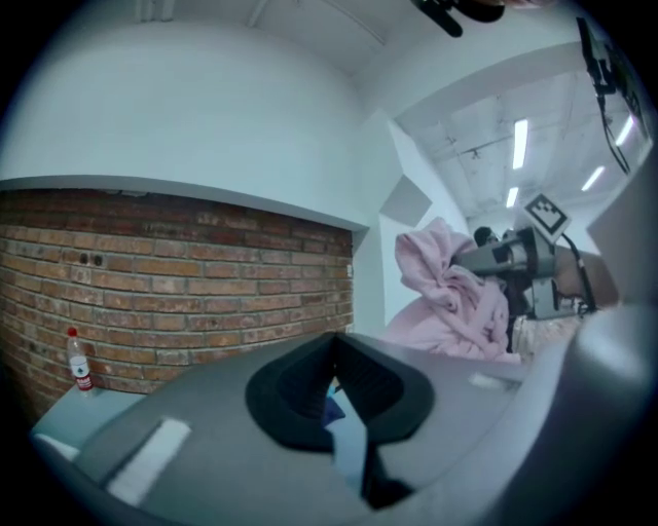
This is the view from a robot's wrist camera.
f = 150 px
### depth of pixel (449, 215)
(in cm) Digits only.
212.3

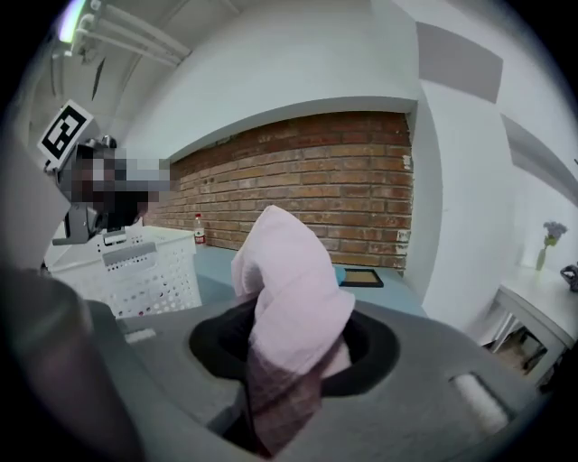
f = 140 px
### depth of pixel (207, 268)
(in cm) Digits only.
53.5

